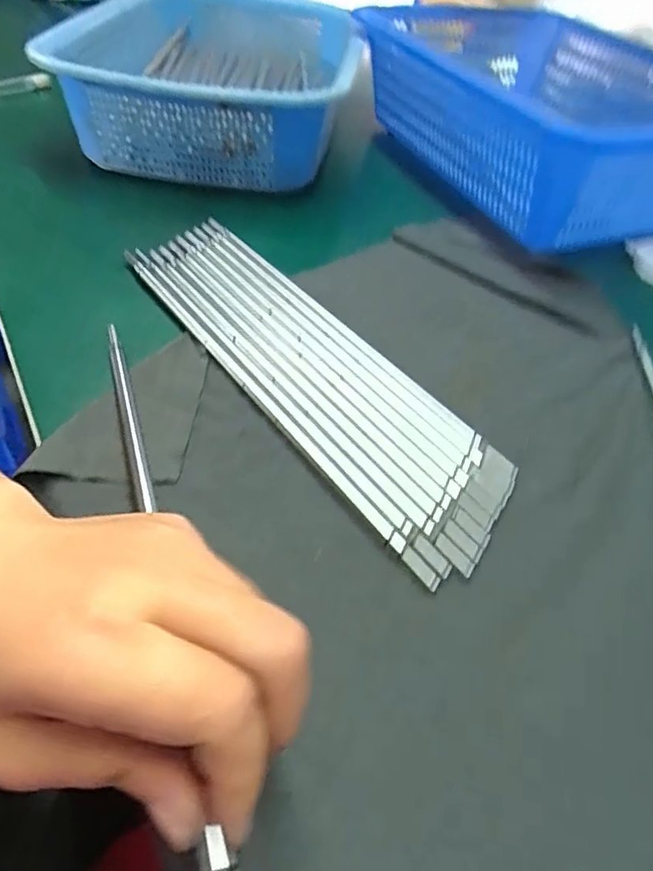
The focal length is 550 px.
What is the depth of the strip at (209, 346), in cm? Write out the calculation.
Opposite edges: (127, 261), (441, 581)
Actual span ~ 23.9 cm
Apparent span = sqrt((441 - 127)**2 + (581 - 261)**2) = 448 px
Distance from the camera = focal length * actual span / apparent span = 550 * 23.9 / 448 = 29.3 cm
